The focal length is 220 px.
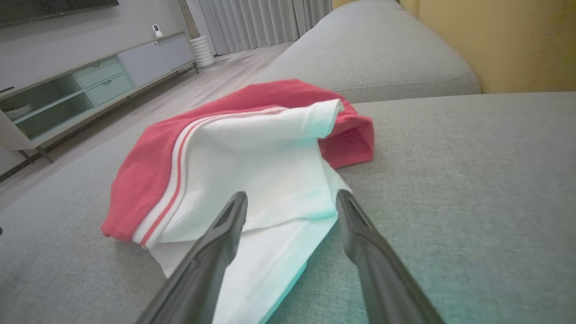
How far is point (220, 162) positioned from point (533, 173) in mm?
214

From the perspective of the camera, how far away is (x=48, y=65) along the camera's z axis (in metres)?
1.706

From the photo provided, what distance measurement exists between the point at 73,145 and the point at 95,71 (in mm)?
637

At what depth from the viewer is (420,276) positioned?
0.112 metres

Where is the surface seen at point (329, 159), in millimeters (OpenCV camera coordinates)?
(35, -17, 192)

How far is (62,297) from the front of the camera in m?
0.158

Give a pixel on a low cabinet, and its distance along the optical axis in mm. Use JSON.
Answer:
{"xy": [86, 86], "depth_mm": 1727}

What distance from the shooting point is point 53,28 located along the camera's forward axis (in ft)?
5.595

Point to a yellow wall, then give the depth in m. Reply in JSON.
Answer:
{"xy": [494, 41], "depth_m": 0.399}

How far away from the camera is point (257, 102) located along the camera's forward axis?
201 millimetres

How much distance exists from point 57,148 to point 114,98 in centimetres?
61.8

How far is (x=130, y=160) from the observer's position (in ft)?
0.565

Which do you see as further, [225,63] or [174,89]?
[225,63]

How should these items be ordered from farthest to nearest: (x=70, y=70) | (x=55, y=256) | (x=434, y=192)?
1. (x=70, y=70)
2. (x=55, y=256)
3. (x=434, y=192)

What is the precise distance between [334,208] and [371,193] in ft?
0.147

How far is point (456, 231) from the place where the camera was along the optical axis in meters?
0.125

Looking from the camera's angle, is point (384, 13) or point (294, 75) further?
point (384, 13)

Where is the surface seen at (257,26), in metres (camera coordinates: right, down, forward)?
(-0.461, -2.314, 3.308)

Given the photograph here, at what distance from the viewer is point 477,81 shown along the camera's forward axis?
1.413 ft
